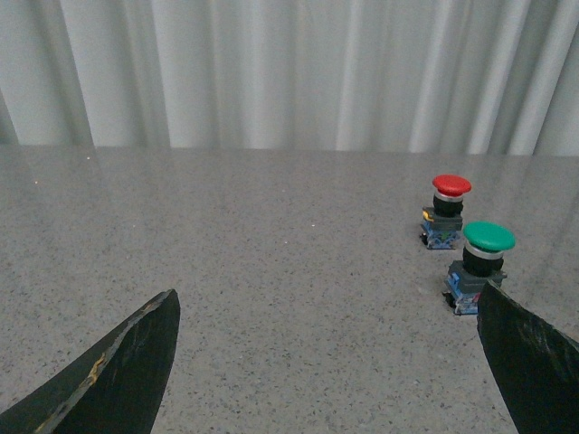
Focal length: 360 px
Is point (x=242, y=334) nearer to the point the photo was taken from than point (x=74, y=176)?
Yes

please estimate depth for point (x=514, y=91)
25.6 inches

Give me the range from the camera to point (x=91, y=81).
25.4 inches

